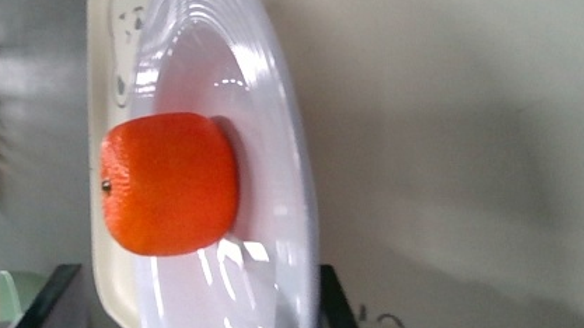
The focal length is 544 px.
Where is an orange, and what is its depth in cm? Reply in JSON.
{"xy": [169, 185], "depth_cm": 21.5}
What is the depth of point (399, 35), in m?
0.187
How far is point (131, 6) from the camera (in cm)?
38.6
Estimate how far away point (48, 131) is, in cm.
58.1
